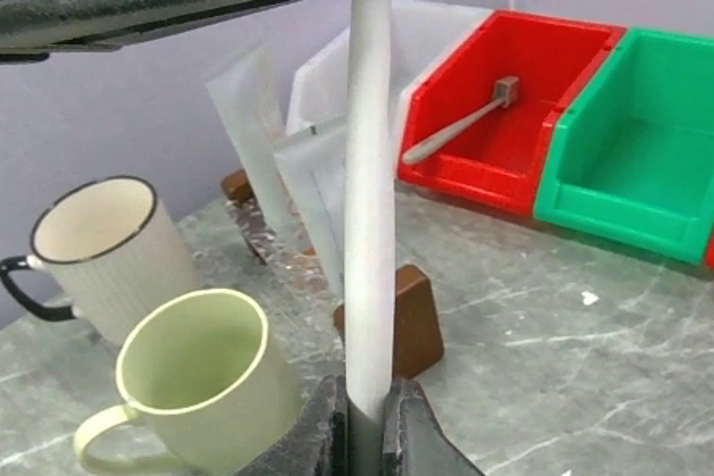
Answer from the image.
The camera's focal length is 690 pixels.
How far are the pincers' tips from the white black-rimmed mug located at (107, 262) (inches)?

13.6

